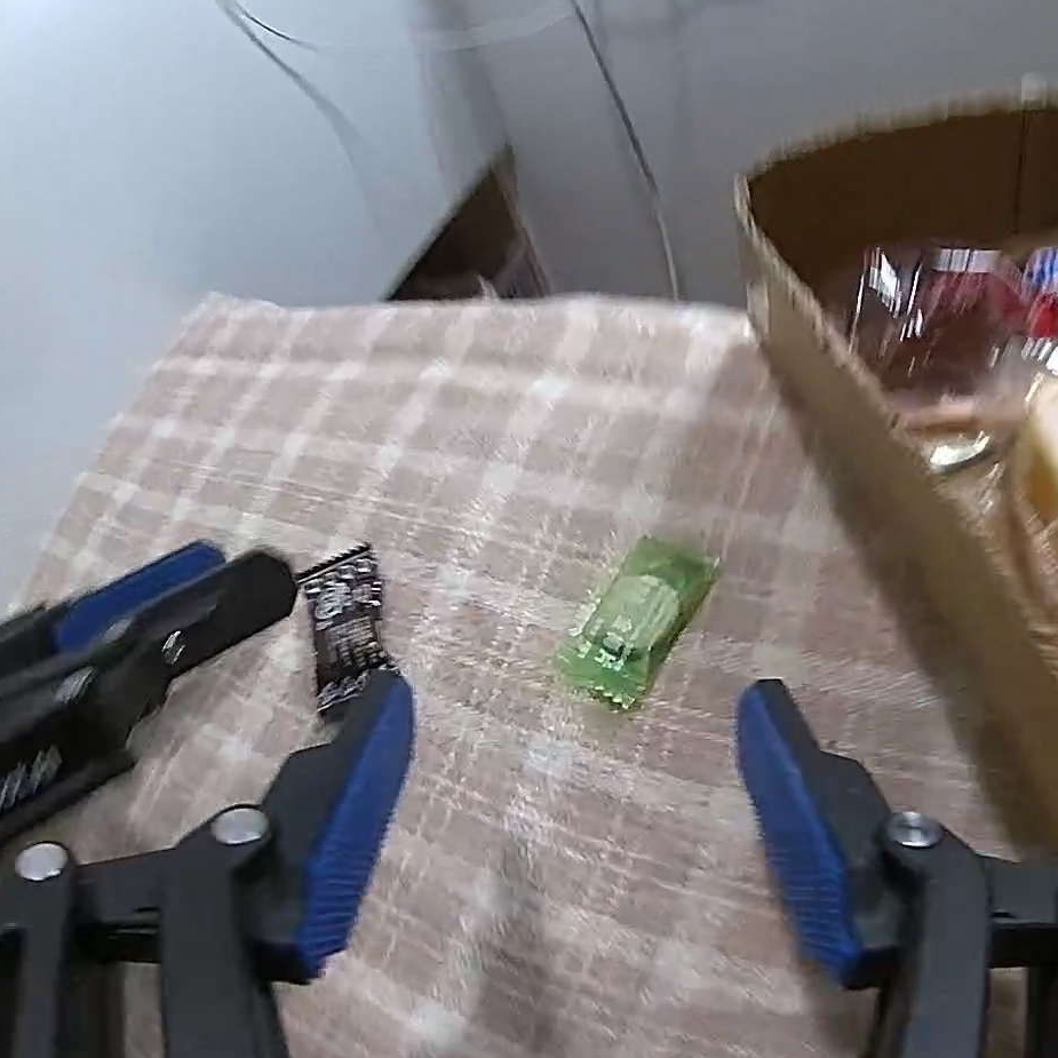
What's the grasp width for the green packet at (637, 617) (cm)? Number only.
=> 2.4
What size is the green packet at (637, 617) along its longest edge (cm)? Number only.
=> 4.8
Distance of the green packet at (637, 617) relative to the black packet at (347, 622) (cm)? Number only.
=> 8.6
